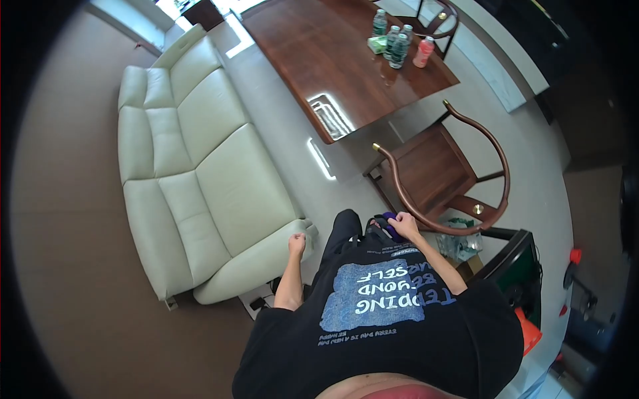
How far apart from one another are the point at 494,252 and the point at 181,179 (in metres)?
2.657

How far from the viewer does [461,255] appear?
1.199 m

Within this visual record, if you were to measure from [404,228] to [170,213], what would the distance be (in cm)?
127.6

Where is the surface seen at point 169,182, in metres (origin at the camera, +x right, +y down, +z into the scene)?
(-1.069, -0.199, 1.107)

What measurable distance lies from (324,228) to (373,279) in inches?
46.56

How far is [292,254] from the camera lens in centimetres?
69.1

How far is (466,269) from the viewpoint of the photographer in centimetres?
120.2

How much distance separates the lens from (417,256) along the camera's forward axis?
1.336ft

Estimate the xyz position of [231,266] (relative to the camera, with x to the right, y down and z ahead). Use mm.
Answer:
(-572, 342, 1140)

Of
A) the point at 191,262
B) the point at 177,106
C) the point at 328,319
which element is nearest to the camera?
the point at 328,319

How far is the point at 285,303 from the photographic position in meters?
0.457

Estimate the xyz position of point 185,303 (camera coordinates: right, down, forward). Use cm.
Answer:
(-94.5, 62.7, 105.3)

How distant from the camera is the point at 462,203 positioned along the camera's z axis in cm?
101.3

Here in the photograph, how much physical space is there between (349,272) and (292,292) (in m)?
0.188

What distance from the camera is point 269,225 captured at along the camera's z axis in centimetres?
120.7

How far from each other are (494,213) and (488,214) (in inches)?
1.22

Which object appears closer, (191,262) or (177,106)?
(191,262)

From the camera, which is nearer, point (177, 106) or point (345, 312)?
point (345, 312)

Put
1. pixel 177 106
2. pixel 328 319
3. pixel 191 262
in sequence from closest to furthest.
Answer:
pixel 328 319, pixel 191 262, pixel 177 106

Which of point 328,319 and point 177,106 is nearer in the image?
point 328,319

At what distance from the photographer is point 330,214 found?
5.216 feet

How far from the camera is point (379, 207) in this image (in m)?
1.526

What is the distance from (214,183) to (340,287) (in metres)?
1.242
